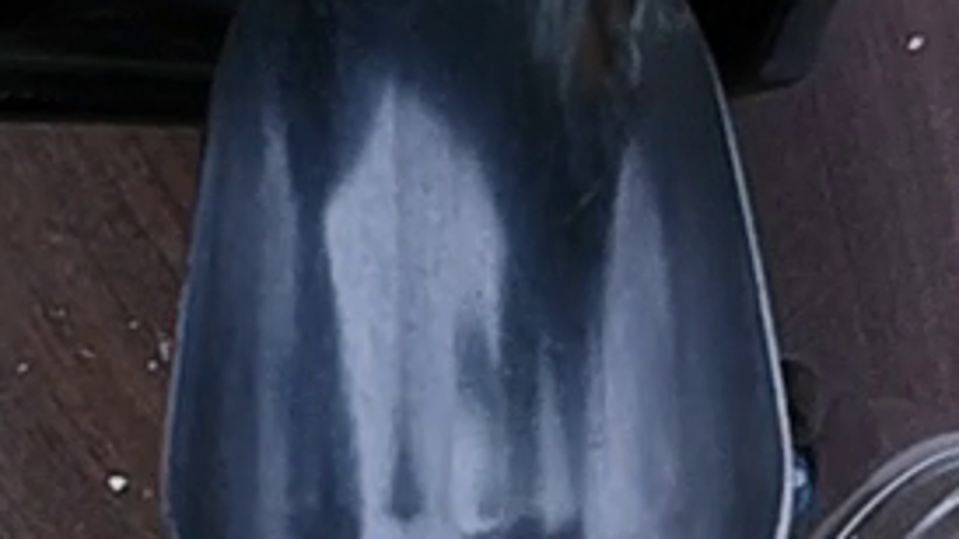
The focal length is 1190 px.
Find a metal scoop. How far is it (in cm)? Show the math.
Pixel: (477, 334)
Opposite edges: (176, 348), (775, 348)
Apparent span = 775 - 176 = 599 px
True span ~ 5.6 cm
Depth = focal length * true span / apparent span = 1190 * 5.6 / 599 = 11.1 cm
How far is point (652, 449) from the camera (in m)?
0.101
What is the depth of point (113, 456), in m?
0.208
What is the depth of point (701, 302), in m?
0.110
